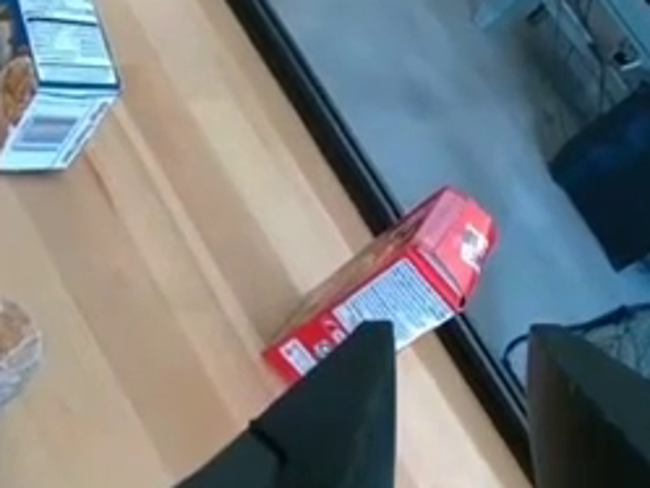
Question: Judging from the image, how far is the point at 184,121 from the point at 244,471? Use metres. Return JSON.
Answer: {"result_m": 0.48}

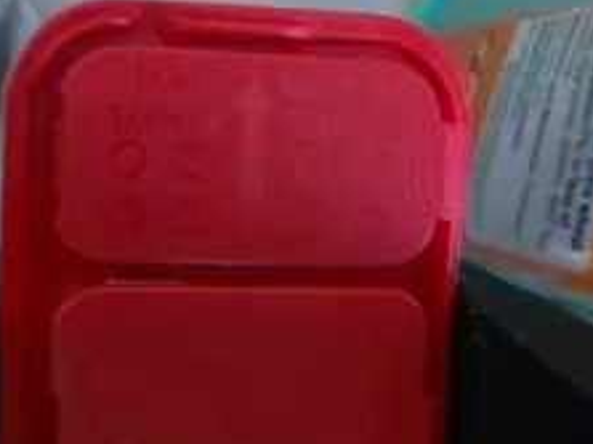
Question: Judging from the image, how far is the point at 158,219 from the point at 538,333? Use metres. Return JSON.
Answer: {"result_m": 0.04}

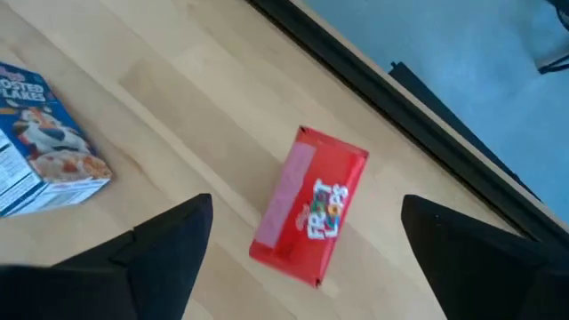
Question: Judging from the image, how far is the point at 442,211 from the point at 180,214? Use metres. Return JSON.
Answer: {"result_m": 0.08}

